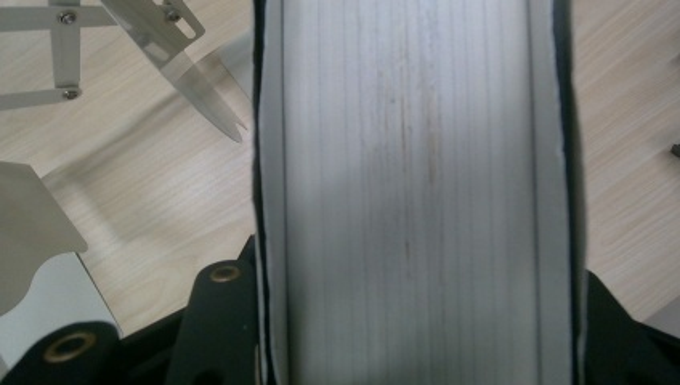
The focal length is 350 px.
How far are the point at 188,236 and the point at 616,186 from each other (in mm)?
357

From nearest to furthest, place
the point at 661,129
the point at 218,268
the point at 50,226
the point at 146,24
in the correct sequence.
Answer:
the point at 218,268, the point at 146,24, the point at 50,226, the point at 661,129

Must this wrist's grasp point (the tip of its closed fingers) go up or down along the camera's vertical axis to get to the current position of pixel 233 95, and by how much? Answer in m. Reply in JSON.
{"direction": "up", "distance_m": 0.086}

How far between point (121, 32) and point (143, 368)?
301 mm

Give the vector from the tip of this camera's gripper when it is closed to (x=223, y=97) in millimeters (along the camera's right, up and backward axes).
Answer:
(-104, 85, -166)

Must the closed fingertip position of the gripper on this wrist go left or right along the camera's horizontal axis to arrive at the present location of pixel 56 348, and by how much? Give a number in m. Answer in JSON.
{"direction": "left", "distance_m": 0.060}

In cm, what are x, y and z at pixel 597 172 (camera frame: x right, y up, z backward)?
(21.7, 1.7, -29.2)

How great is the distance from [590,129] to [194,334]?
0.341 metres

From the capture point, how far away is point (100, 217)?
274 millimetres

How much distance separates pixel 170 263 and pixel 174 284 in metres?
0.017

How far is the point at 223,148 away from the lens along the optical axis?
0.913 ft

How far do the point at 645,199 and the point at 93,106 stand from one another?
46.2 cm

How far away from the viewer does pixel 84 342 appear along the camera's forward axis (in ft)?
0.205

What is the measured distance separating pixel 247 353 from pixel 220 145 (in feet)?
0.800

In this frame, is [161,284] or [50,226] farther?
[161,284]

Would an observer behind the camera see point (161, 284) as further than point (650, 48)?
No

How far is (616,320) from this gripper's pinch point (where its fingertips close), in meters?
0.066

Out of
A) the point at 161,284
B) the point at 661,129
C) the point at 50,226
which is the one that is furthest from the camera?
the point at 661,129

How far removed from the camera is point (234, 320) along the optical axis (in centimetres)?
6.5

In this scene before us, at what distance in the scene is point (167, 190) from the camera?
0.906 ft

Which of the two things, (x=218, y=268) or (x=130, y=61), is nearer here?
(x=218, y=268)

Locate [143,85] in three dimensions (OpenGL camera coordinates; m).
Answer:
(-0.158, 0.086, -0.278)

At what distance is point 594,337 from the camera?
6.2 cm

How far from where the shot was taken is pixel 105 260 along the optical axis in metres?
0.273

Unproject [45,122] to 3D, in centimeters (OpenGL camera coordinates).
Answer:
(-23.4, 5.6, -27.3)

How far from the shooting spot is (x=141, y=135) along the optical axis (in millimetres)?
277

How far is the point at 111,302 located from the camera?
273 millimetres
